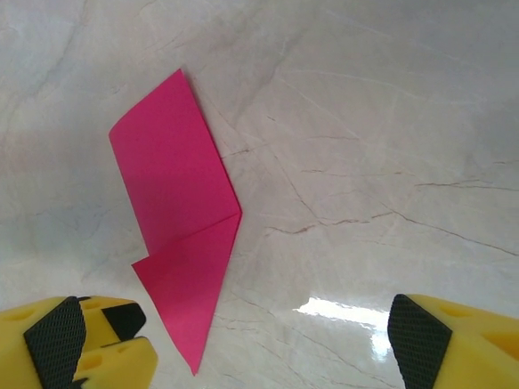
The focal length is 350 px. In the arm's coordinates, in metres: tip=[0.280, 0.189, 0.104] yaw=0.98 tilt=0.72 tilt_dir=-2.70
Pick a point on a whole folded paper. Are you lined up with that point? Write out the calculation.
Whole folded paper: pixel (176, 225)
Spot straight below the gripper: (353, 236)
Offset right in the image ~ -0.121 m
Offset up in the image ~ -0.011 m, after correcting for the viewing angle (in raw pixels, the point is above the landing spot)
Image right, in the arm's axes = (cos(yaw), sin(yaw)) = (cos(0.98), sin(0.98)) = (0.557, 0.830)
Image up, in the arm's axes = (-sin(yaw), cos(yaw)) = (-0.830, 0.557)
Move = offset right * image right + offset up * image up = -0.121 * (0.557, 0.830) + (-0.011) * (-0.830, 0.557) = (-0.058, -0.107) m
Goal = tip + move = (0.280, 0.189) + (-0.058, -0.107) = (0.222, 0.082) m
Length of the move = sqrt((-0.058)**2 + (-0.107)**2) = 0.122 m
Lined up (within 0.02 m)? 0.122 >= 0.02, so no
